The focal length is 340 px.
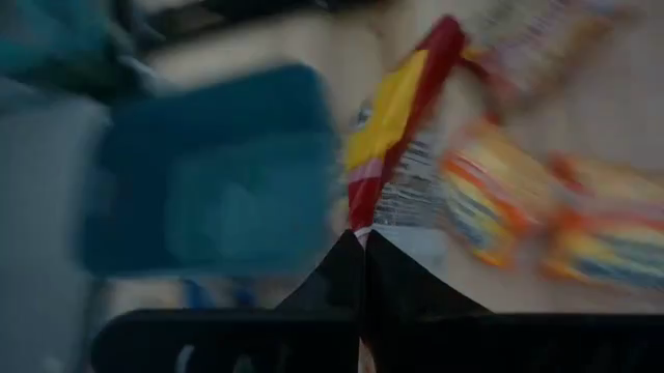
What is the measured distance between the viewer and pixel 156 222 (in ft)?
1.315

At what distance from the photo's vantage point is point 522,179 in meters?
0.288

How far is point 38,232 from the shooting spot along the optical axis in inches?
19.20

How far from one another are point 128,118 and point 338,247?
1.197 ft

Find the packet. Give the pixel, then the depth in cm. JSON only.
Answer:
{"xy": [365, 224], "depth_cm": 10.7}

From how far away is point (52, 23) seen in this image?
315 millimetres

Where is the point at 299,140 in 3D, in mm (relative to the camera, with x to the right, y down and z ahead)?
(-42, -59, 404)

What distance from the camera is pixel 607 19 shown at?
0.282m

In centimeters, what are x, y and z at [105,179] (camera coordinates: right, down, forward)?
(-25.1, -1.1, 36.5)

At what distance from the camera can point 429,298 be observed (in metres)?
0.063

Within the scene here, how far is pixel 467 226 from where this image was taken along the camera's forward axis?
0.961 feet

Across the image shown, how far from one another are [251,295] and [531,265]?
0.283 m

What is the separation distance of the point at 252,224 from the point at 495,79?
0.300 metres

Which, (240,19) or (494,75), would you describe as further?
(240,19)

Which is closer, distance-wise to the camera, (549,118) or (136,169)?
(549,118)

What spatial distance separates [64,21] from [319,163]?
28.1 centimetres

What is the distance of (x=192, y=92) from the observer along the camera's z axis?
332 mm

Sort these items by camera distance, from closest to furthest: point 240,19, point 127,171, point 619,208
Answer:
point 619,208, point 127,171, point 240,19
